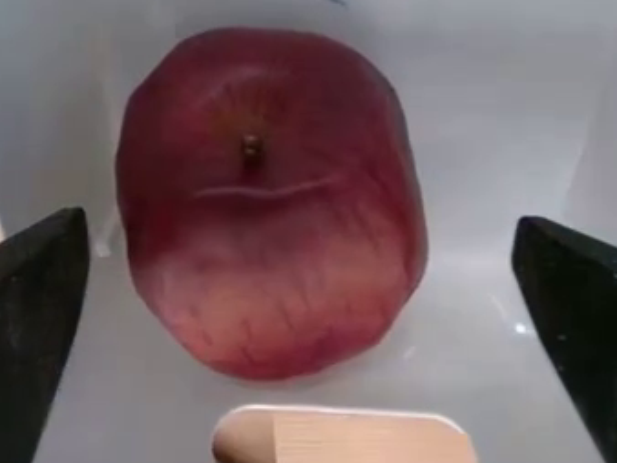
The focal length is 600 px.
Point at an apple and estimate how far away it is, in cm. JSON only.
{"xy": [271, 225], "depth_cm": 10.1}
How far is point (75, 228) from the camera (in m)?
0.094
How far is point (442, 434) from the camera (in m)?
0.220
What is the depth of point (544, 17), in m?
0.136
